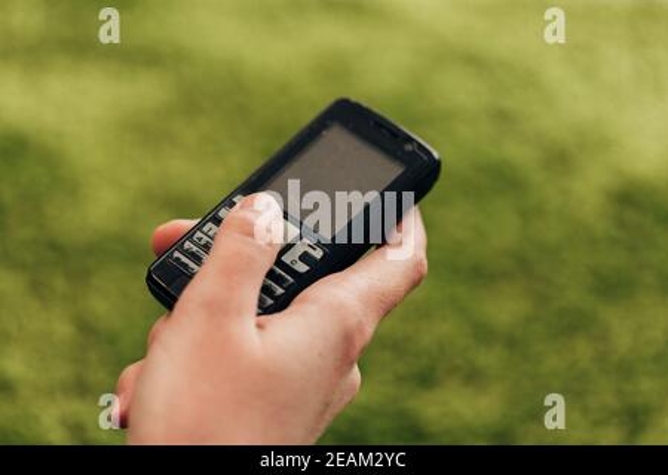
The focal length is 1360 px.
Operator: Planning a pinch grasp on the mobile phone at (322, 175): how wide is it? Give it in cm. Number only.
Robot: 4.4
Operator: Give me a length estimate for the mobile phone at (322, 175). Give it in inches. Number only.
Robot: 4.0
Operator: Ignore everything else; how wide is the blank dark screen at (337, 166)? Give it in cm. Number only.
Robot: 3.5
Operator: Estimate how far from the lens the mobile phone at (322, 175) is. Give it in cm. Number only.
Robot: 45.3
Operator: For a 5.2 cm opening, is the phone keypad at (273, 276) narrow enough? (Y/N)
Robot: Y.
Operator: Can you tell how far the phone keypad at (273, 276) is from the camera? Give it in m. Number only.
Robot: 0.416
